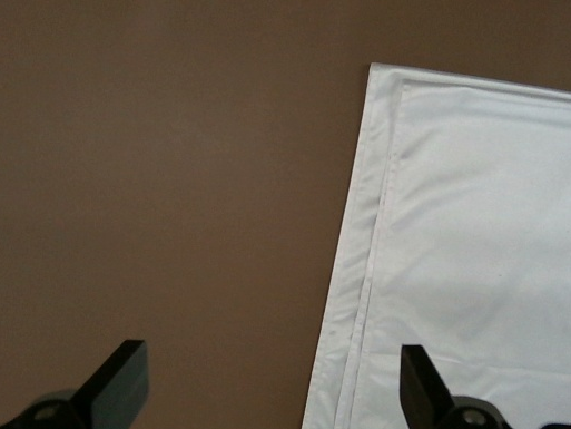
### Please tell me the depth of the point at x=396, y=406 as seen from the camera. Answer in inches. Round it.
approximately 22 in

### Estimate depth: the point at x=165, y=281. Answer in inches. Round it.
approximately 23 in

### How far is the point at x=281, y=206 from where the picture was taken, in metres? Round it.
approximately 0.56 m

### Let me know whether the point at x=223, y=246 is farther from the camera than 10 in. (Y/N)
Y

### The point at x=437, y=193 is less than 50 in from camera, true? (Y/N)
Y

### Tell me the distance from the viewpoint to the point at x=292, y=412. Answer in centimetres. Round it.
approximately 58 cm

